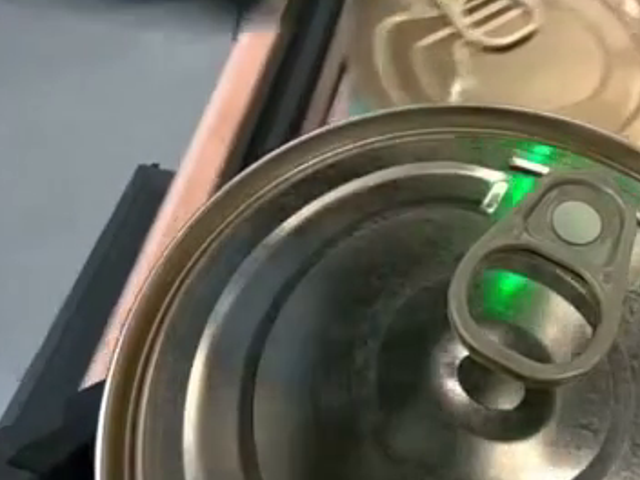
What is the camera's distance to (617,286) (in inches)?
2.84

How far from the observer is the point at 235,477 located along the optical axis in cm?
7.4

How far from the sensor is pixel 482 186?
85mm

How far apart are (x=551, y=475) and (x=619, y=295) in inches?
0.97

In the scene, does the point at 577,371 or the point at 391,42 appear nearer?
the point at 577,371

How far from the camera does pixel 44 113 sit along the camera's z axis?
4.278 ft

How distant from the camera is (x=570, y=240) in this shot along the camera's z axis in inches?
2.97

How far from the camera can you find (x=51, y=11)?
1439 mm

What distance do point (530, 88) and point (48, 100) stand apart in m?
1.368

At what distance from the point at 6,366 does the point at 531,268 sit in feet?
3.734

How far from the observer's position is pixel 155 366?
0.076 m

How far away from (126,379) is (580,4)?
123 millimetres

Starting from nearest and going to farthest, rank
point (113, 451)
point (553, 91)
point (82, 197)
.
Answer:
point (113, 451) < point (553, 91) < point (82, 197)

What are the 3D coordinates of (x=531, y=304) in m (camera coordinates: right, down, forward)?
(0.028, 0.009, 0.075)

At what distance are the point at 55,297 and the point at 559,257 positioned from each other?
1150mm

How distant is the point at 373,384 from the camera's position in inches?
3.08

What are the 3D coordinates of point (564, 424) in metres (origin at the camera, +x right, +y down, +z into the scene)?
(0.032, 0.024, 0.072)

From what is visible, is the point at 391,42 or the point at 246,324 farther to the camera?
the point at 391,42

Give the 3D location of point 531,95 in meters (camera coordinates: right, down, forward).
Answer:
(0.044, -0.030, 0.118)

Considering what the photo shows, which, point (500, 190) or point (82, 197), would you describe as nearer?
point (500, 190)

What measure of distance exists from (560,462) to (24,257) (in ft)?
3.983

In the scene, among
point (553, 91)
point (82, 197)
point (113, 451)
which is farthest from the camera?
point (82, 197)

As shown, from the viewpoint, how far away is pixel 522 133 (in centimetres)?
8.6
